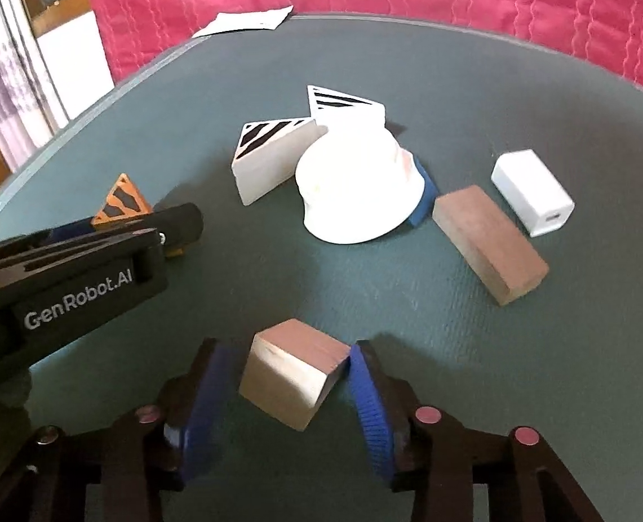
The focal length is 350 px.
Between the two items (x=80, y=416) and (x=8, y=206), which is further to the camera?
(x=8, y=206)

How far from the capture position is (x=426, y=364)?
12.8 centimetres

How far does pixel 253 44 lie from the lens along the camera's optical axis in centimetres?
37.8

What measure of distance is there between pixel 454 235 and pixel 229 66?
0.32 meters

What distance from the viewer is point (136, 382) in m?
0.13

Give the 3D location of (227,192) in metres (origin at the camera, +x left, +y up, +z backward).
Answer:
(0.055, 0.041, -0.198)

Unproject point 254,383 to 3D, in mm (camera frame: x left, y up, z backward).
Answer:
(24, -45, -120)

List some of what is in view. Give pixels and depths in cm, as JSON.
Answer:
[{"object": "wooden cube", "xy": [292, 380], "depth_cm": 11.2}]

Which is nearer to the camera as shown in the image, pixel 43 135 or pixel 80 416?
pixel 80 416

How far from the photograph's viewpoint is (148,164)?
230 mm

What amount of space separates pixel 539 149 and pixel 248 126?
20.0 cm

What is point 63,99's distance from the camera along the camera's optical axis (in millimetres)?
1355

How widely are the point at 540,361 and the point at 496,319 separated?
1.10 inches

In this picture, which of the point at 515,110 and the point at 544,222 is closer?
the point at 544,222

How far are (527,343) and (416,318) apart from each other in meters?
0.05

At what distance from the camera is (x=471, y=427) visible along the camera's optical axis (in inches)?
4.36

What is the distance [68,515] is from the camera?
42 millimetres

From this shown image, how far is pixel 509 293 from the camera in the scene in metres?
0.13
